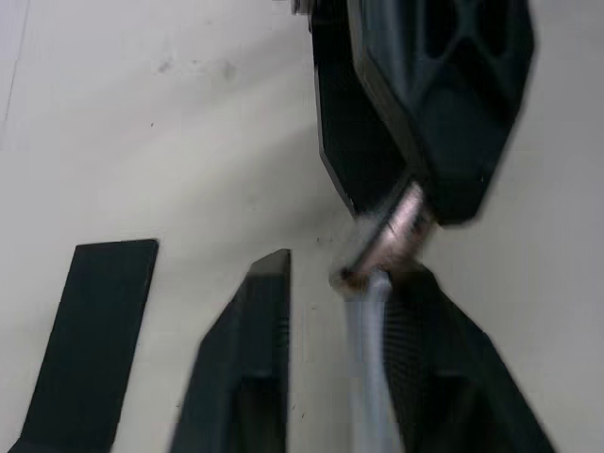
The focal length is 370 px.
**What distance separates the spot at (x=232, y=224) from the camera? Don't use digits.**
seven inches

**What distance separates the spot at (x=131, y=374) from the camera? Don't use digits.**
seven inches

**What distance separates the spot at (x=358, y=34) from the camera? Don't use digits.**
two inches

